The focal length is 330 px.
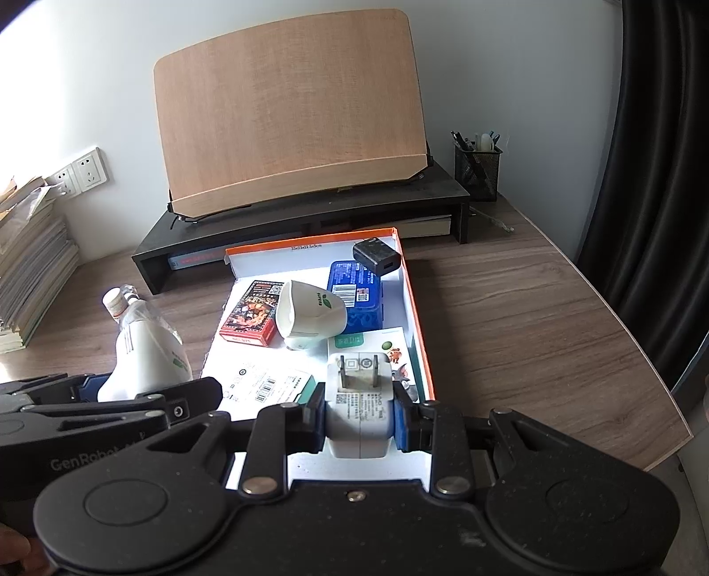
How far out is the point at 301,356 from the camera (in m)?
0.328

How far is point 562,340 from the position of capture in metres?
0.303

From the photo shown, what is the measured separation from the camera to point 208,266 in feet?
1.599

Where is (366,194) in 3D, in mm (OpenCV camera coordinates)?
(14, -156, 426)

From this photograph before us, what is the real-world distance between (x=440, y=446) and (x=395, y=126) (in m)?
0.447

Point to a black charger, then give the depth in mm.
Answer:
(377, 257), 346 mm

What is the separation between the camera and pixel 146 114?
0.440 metres

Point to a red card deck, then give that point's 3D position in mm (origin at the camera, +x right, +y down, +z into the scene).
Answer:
(248,317), at (-119, 8, 352)

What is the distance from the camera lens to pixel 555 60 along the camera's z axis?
425 millimetres

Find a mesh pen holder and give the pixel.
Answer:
(477, 171)

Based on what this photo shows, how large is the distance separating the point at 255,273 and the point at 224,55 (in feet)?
1.094

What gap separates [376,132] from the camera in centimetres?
41.3

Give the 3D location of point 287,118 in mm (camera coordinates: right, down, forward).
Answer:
(-95, -266, 395)

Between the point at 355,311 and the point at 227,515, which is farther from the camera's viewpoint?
the point at 355,311

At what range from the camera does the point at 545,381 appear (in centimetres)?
27.1

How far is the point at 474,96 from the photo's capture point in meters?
0.492

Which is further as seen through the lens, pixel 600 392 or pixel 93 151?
pixel 93 151

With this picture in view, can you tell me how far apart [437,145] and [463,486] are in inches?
24.52

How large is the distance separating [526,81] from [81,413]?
29.70 inches

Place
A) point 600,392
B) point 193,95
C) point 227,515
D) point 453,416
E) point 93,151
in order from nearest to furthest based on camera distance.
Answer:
point 227,515 → point 453,416 → point 600,392 → point 193,95 → point 93,151

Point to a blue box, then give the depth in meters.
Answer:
(355, 288), 0.345 meters

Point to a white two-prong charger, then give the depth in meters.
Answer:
[359, 399], 0.115 meters
